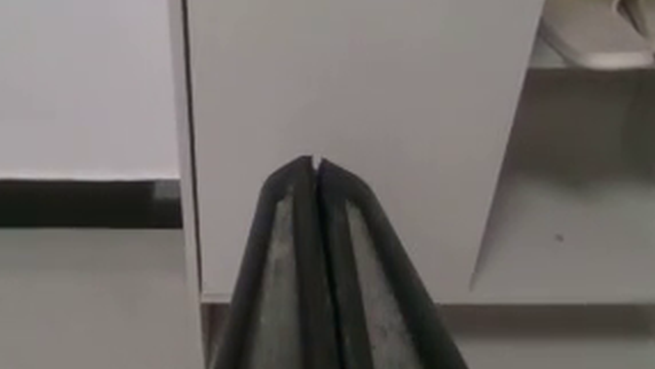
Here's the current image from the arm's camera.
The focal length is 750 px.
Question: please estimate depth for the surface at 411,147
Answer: Approximately 63.4 cm.

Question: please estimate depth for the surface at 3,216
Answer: Approximately 96.3 cm.

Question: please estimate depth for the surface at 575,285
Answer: Approximately 79.5 cm.

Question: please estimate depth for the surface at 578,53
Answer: Approximately 66.1 cm.

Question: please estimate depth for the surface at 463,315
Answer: Approximately 90.8 cm.

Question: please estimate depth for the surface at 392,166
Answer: Approximately 64.3 cm.

